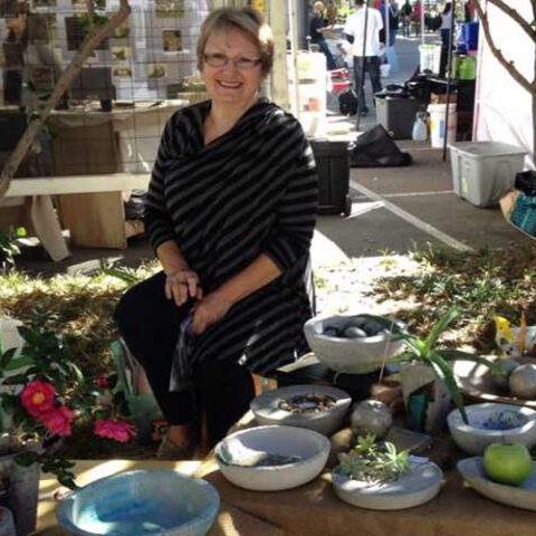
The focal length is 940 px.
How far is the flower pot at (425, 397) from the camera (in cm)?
220.3
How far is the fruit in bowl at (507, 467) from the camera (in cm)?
184.1
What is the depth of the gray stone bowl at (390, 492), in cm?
184.7
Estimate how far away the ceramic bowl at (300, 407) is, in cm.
223.8
